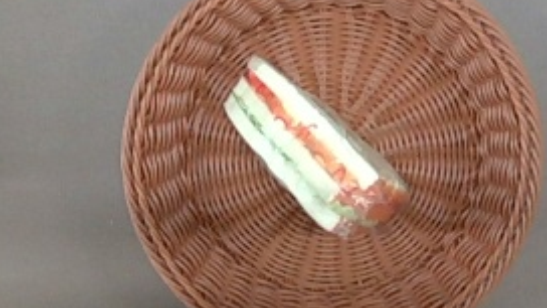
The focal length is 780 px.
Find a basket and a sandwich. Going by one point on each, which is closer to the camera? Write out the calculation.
Basket: at (196, 264), depth ≈ 57.5 cm
Sandwich: at (312, 149), depth ≈ 49.2 cm
Comparison: 49.2 < 57.5
Answer: sandwich
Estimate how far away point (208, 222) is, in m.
0.595
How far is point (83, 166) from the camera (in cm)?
60.0
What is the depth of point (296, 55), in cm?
57.5
